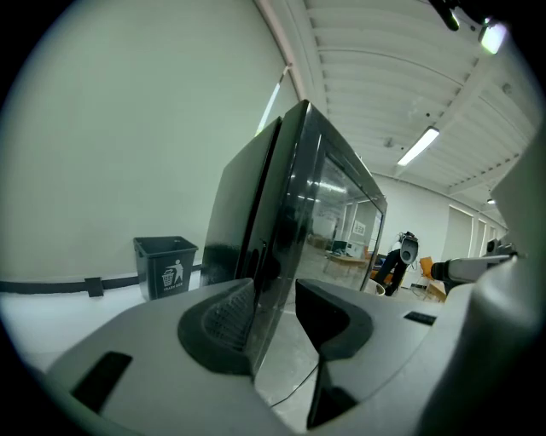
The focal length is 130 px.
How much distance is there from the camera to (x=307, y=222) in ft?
0.406

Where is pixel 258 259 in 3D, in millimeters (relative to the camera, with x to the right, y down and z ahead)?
(-15, 39, 113)

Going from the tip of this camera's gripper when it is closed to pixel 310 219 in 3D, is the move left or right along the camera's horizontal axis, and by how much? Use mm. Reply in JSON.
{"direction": "right", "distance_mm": 27}

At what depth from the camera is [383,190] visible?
2796 mm

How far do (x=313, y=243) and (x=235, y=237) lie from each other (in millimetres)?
91

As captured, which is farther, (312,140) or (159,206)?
(159,206)

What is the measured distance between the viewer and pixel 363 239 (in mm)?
227

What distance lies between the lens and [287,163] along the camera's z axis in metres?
0.107

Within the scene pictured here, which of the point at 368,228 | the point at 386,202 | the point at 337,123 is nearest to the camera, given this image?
the point at 368,228

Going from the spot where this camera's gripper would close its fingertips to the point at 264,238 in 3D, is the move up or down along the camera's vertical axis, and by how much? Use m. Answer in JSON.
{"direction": "up", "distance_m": 0.032}

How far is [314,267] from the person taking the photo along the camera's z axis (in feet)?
0.486

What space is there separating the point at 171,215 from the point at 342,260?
74.3cm

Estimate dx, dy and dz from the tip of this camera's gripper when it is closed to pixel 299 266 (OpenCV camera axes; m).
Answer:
(0.017, -0.002, 0.015)

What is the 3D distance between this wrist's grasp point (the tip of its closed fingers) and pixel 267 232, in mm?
43

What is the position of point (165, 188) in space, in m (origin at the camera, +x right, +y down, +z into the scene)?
(-0.519, -0.131, 0.500)

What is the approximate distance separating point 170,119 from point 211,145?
26.4 centimetres

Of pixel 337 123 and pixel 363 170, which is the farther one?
pixel 337 123

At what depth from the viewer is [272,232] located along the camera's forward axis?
0.118 meters

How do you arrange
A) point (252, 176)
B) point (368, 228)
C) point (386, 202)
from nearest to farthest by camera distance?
point (252, 176)
point (368, 228)
point (386, 202)

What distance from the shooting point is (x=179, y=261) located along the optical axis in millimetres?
480

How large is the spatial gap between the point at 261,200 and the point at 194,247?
627 mm

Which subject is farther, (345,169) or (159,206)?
(159,206)

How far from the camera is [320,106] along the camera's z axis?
5.184ft

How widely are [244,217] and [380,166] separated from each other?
4.093 m

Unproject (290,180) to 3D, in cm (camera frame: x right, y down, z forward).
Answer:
(1.3, -3.0, 10.6)

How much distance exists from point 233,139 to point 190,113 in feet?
1.079

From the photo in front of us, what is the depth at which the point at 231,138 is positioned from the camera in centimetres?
74.8
